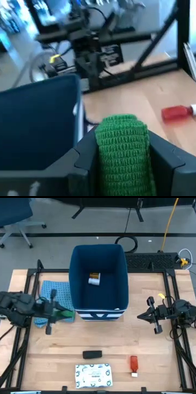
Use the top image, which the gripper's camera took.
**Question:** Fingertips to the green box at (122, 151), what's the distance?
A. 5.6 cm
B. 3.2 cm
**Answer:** B

